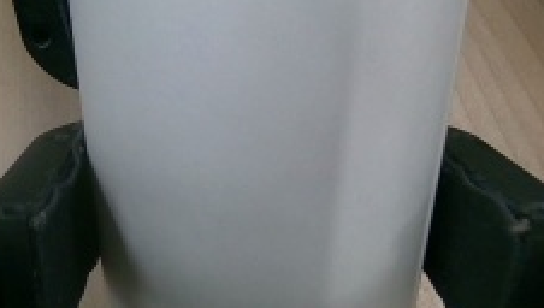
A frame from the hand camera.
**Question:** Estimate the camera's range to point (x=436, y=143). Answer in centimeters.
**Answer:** 7.5 cm

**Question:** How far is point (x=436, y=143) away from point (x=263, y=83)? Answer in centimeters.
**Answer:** 2.9 cm

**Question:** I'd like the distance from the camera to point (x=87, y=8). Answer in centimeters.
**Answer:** 6.3 cm

